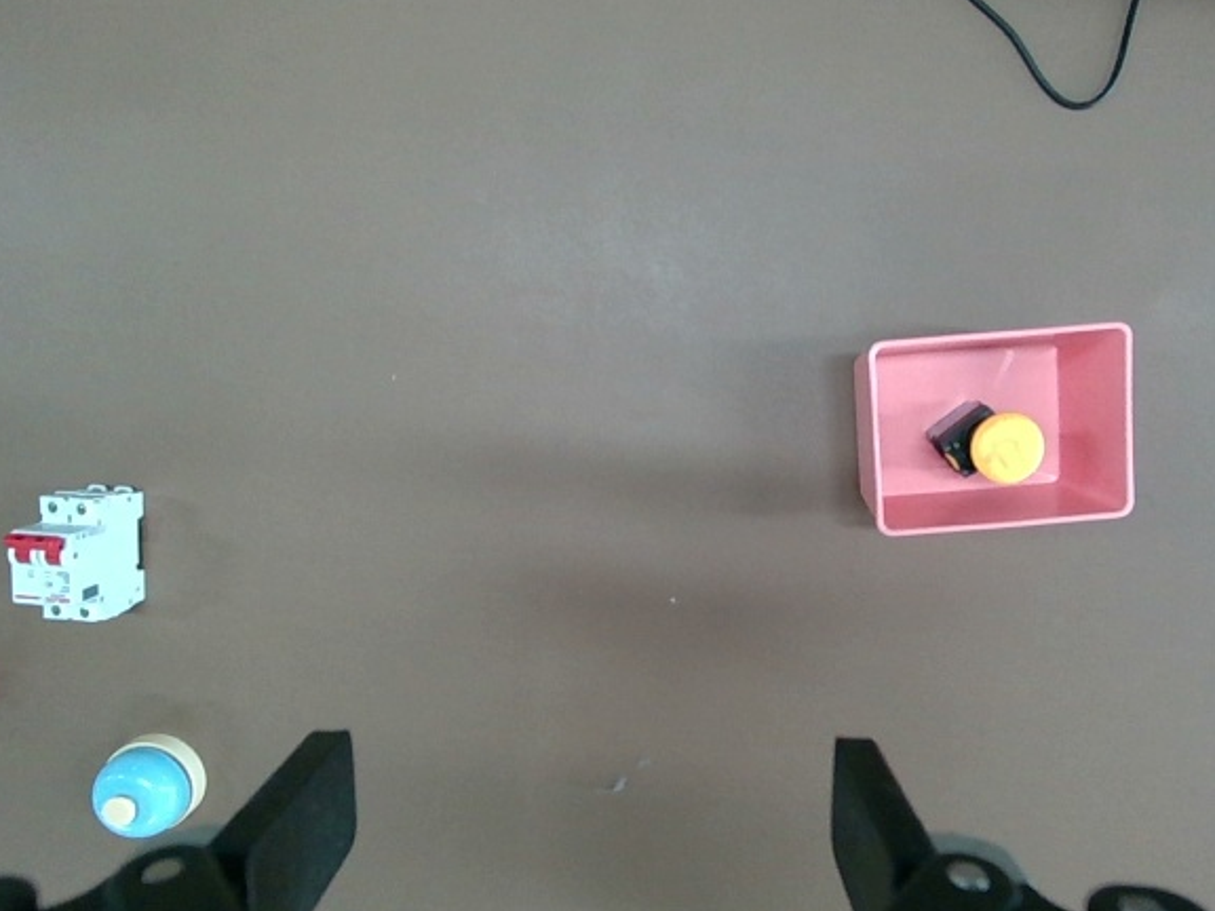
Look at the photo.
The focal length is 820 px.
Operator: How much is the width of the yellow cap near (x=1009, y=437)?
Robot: about 4.0 cm
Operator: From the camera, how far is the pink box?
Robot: about 51.2 cm
